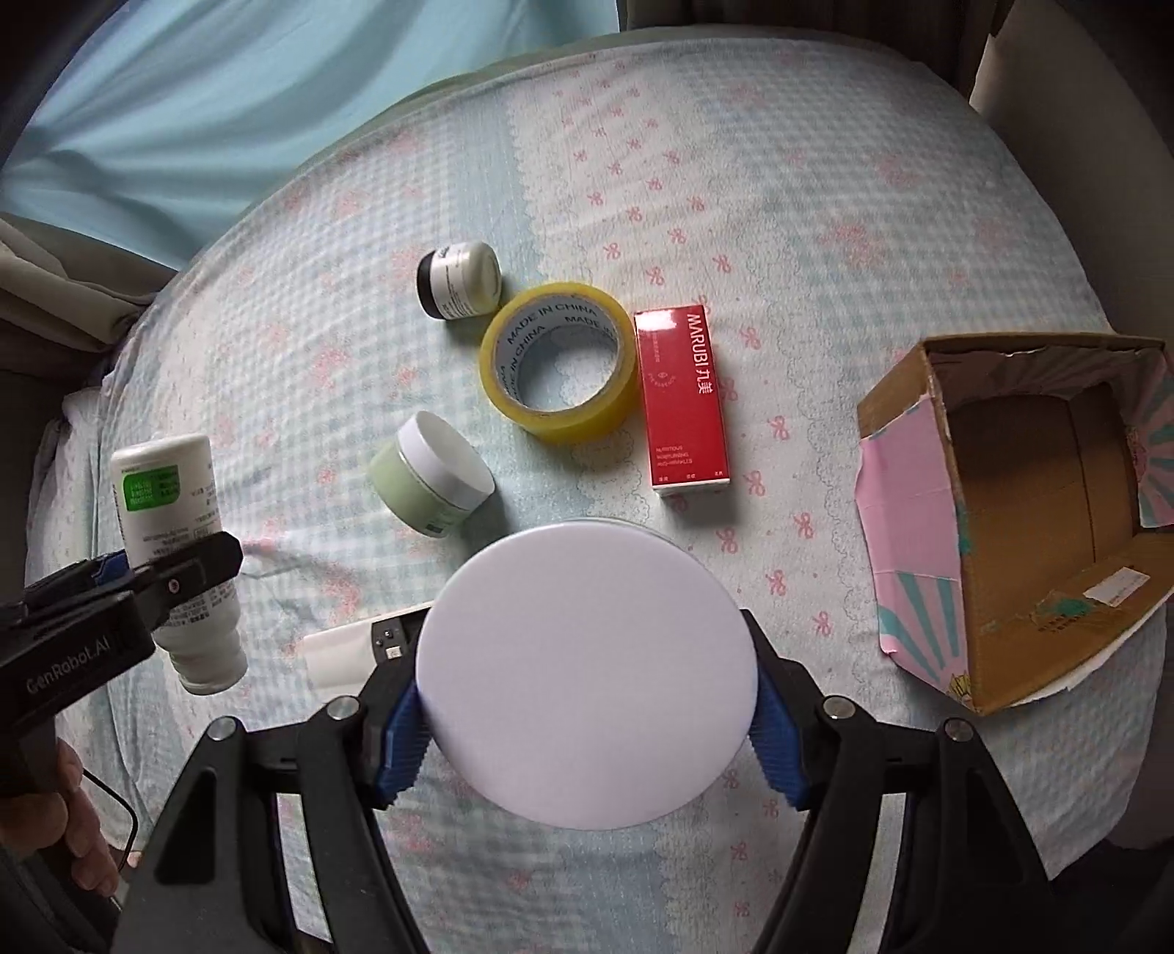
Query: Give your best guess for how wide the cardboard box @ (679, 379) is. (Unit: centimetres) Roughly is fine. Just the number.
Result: 4
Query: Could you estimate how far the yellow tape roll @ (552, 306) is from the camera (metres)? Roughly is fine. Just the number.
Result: 0.26
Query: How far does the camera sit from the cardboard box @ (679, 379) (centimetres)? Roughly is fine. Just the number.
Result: 23
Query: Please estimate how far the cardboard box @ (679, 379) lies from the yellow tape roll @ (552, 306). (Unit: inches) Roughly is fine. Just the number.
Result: 4
